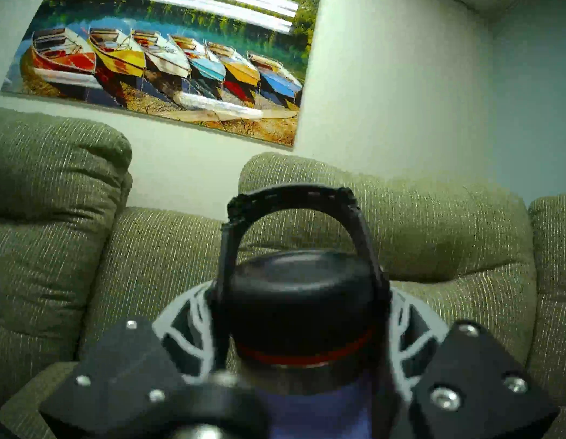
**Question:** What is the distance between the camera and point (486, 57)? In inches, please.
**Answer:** Around 48.0 inches.

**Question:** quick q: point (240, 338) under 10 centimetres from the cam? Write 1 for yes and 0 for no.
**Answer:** 1

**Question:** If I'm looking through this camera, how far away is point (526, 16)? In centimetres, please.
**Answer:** 98.2 centimetres, roughly.

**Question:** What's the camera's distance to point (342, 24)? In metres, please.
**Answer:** It's roughly 1.046 metres from the lens.

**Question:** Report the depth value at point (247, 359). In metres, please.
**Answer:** Roughly 0.087 metres from the viewpoint.

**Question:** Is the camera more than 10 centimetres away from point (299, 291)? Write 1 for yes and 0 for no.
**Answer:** 0

